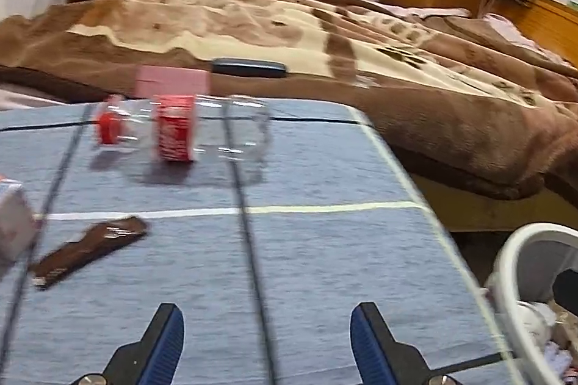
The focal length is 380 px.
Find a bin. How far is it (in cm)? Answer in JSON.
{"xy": [515, 258], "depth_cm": 27.2}
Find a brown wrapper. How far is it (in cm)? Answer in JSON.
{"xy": [91, 249], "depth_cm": 23.5}
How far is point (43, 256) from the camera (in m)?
0.229
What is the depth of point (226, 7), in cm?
95.5
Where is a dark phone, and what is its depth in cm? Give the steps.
Location: (249, 67)
Endpoints: (210, 65), (287, 71)
Size in the image = √((287 - 210)² + (71 - 65)²) = 77 px
Physical size ≈ 14.3 cm
Depth = focal length × physical size / size in the image = 380 × 14.3 / 77 = 70.6 cm
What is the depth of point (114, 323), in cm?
20.3
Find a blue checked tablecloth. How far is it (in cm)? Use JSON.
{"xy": [320, 258], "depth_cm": 26.0}
